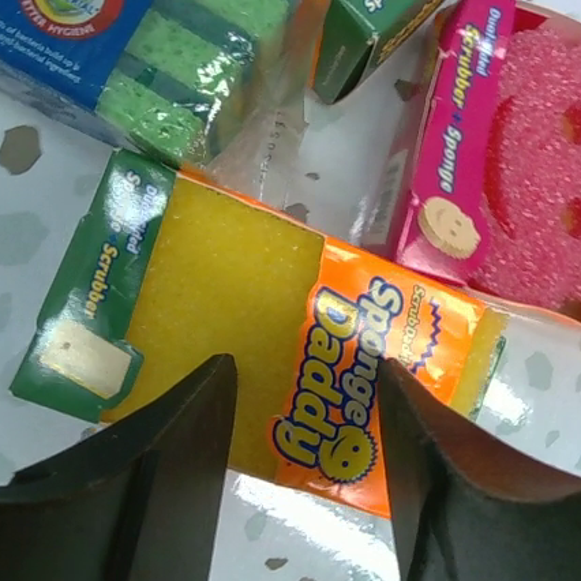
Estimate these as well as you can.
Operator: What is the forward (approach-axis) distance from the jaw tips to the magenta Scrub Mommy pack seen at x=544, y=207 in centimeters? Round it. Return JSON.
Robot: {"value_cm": 6}
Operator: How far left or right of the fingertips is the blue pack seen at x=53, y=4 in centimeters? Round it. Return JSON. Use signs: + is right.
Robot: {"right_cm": -6}
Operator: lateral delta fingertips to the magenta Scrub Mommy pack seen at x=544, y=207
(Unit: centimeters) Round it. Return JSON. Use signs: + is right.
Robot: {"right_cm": 8}
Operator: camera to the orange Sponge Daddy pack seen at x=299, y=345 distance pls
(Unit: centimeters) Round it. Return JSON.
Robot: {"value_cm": 15}
